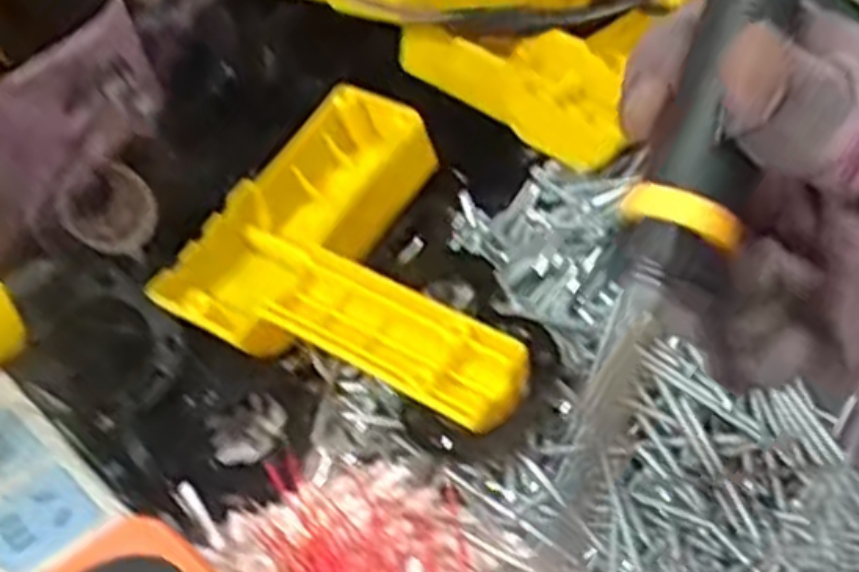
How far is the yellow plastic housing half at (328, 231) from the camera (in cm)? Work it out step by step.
Edges: (156, 275), (521, 402)
True size ~ 14.4 cm
Size in the image = sqrt((521 - 156)**2 + (402 - 275)**2) = 386 px
Focal length ~ 1040 px
Distance = focal length * true size / size in the image = 1040 * 14.4 / 386 = 38.8 cm
